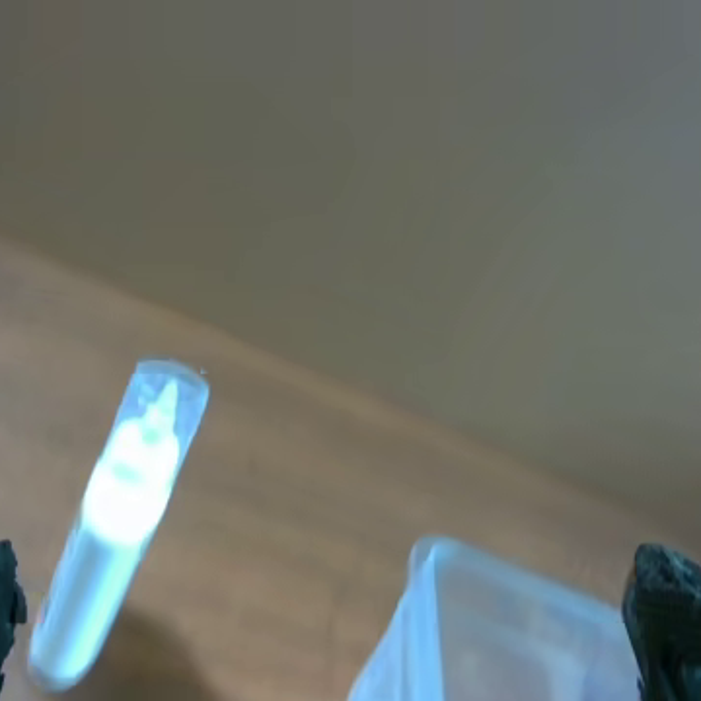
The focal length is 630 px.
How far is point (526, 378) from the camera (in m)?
0.626
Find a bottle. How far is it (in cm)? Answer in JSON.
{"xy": [166, 390], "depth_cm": 24.1}
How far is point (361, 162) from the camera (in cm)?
54.7
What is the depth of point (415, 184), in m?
0.553
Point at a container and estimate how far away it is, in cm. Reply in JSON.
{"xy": [501, 635], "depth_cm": 30.3}
